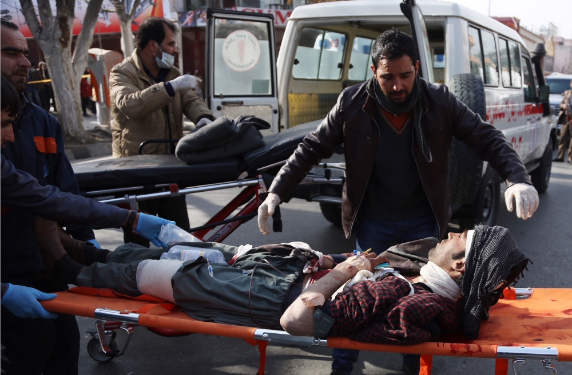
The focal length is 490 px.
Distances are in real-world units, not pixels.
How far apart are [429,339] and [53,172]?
206 centimetres

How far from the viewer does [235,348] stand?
127 inches

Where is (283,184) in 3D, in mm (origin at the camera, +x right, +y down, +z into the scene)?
(-11, -16, 2707)

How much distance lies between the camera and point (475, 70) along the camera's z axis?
468cm

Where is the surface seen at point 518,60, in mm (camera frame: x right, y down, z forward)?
(2843, -1552, 6000)

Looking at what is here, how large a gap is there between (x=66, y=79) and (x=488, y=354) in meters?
11.1

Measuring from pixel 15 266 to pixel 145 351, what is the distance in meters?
1.16

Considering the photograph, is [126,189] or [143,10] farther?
[143,10]

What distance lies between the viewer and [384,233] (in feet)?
9.21

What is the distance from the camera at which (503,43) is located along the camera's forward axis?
5.57 metres

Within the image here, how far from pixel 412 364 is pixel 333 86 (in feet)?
15.2

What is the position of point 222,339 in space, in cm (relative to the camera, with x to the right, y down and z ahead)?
(-44, 104, 335)

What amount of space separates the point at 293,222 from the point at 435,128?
11.8 ft

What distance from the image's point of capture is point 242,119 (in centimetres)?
366

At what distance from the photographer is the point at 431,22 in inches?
182

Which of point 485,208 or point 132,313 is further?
point 485,208

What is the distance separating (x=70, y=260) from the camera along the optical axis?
2.71 metres

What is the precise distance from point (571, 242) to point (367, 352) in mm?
3211

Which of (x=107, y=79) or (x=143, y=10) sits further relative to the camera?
(x=143, y=10)

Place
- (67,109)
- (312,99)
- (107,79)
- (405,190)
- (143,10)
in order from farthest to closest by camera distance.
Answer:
(143,10)
(107,79)
(67,109)
(312,99)
(405,190)

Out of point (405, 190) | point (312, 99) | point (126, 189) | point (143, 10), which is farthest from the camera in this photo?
point (143, 10)

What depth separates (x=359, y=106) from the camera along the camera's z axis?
2648 millimetres

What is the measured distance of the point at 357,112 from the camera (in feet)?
8.69
